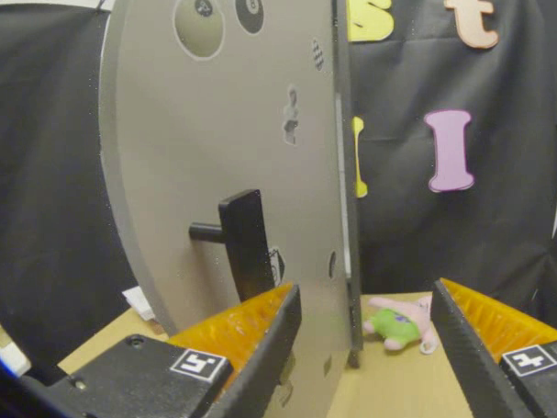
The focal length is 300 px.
In camera coordinates, the point at 447,396 has a depth of 44.0 cm.
The depth of the point at 407,191 is 97.8 cm.
Between the point at 404,389 and the point at 453,249, the one more in the foreground is the point at 404,389.
The camera is separated from the point at 410,249 by 104.9 cm.
